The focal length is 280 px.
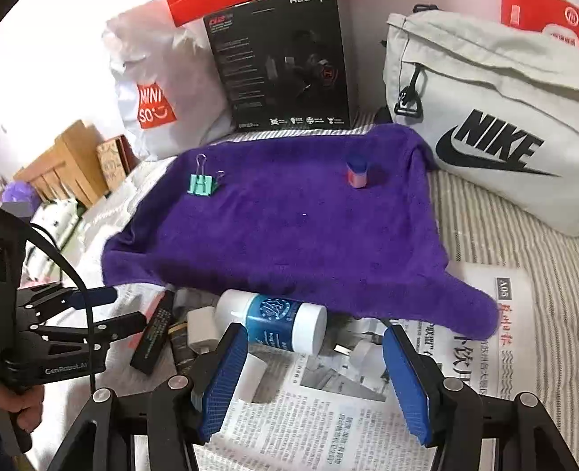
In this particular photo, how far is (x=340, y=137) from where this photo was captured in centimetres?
32.0

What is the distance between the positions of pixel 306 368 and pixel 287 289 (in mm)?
60

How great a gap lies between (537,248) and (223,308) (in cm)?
29.9

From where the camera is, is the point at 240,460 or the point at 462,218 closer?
the point at 240,460

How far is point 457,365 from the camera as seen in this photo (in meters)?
0.147

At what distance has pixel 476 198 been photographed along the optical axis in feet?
0.829

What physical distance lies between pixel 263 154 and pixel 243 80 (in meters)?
0.157

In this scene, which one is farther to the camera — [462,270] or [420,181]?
[420,181]

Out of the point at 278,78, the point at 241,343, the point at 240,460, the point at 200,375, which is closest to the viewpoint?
the point at 200,375

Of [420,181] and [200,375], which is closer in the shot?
[200,375]

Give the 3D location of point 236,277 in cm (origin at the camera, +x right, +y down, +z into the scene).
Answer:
(-4.1, 3.2, 20.8)

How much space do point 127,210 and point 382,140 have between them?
39.7 centimetres

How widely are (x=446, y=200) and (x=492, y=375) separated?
190 millimetres

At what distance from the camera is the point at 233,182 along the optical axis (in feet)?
1.162

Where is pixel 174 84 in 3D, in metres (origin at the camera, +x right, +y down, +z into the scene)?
(-0.184, -0.239, 0.358)

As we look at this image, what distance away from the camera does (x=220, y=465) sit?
0.433 ft

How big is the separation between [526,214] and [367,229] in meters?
0.195

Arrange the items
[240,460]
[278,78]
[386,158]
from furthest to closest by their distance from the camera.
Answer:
1. [278,78]
2. [386,158]
3. [240,460]

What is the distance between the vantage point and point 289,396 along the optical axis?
16.4cm

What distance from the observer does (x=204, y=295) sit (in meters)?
0.243

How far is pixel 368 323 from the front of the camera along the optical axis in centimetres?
19.0

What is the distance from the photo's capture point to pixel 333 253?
23.8 cm

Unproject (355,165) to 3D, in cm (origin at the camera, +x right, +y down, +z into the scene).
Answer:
(6.6, -7.2, 27.0)
